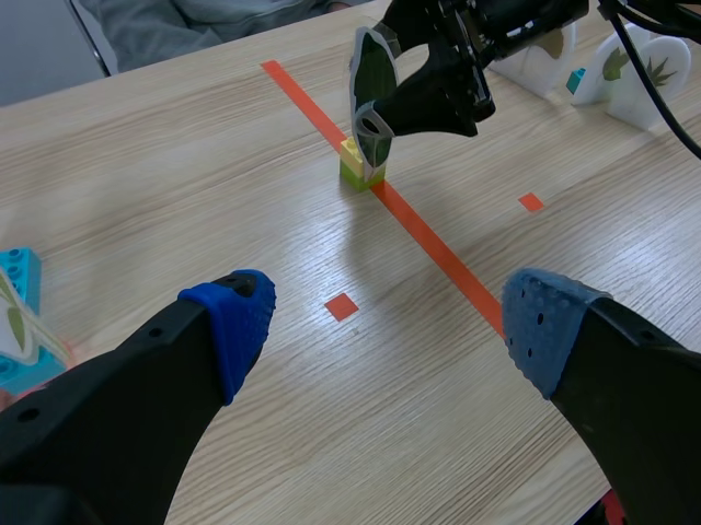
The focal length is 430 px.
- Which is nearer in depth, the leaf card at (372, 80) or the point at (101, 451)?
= point at (101, 451)
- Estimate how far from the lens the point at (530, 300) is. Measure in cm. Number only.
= 11.4
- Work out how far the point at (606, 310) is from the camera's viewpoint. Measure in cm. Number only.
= 9.2
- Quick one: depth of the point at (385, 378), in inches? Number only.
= 12.4
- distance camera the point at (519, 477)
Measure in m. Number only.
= 0.284
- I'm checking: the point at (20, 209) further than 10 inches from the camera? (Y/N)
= Y
